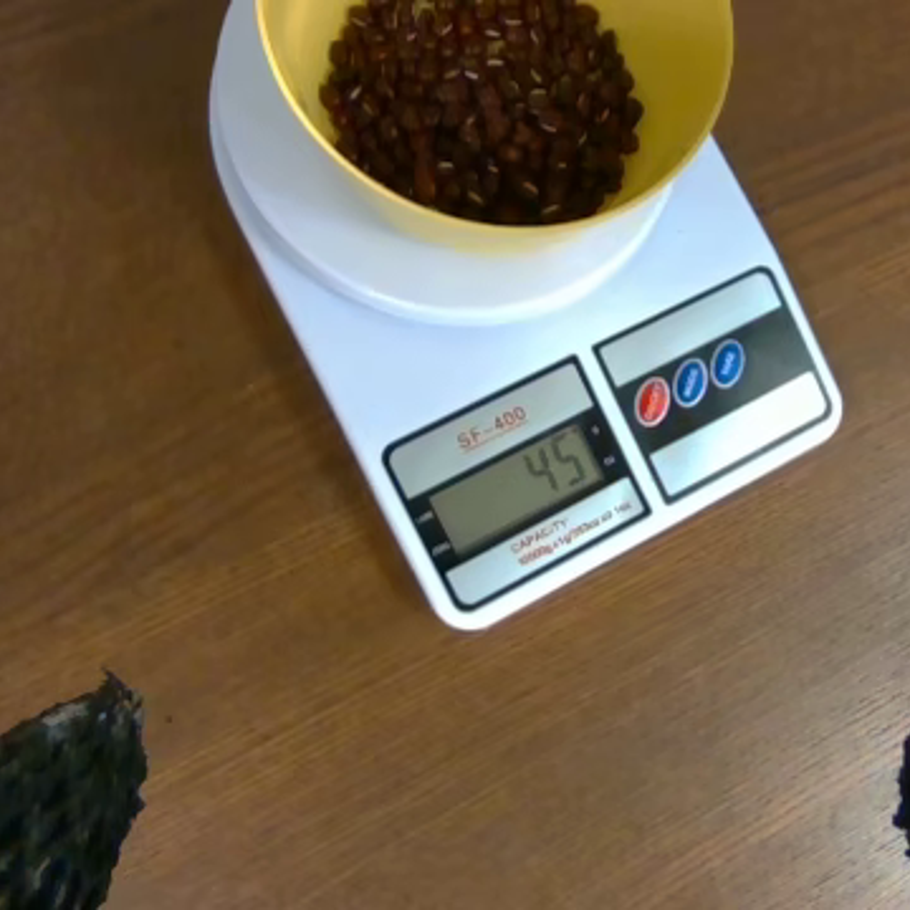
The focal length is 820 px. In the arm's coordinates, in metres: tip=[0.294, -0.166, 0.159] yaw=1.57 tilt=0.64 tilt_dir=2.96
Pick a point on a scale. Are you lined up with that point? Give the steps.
Scale: pixel (360, 352)
Where the gripper would land if lowered straight down: (458, 654)
Gap right in the image ≈ -0.033 m
Gap up in the image ≈ 0.089 m
Image right, in the arm's axes = (cos(yaw), sin(yaw)) = (cos(1.57), sin(1.57)) = (0.001, 1.000)
Image up, in the arm's axes = (-sin(yaw), cos(yaw)) = (-1.000, 0.001)
Move = gap right × image right + gap up × image up = -0.033 × (0.001, 1.000) + 0.089 × (-1.000, 0.001) = (-0.089, -0.033) m
Target = tip + move = (0.294, -0.166) + (-0.089, -0.033) = (0.205, -0.199) m
Length of the move = √((-0.089)² + (-0.033)²) = 0.095 m
Lined up (within 0.02 m)? 0.095 ≥ 0.02, so no
